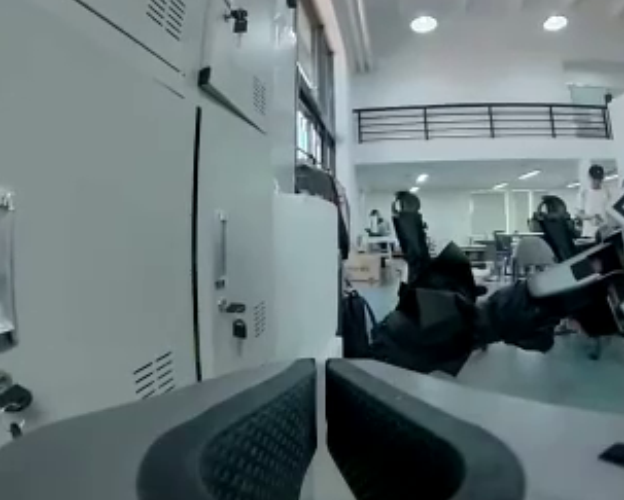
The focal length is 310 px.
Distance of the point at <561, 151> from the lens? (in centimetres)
Roughly 558.5 cm from the viewpoint.

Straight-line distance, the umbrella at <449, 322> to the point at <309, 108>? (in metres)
Best guess: 4.072 m.

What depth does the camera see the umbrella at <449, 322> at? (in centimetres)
Roughly 35.6 cm.

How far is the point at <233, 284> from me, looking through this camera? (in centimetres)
Around 50.5 cm.

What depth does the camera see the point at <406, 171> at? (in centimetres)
634.8 cm or so.

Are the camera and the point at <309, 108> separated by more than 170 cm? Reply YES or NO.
YES

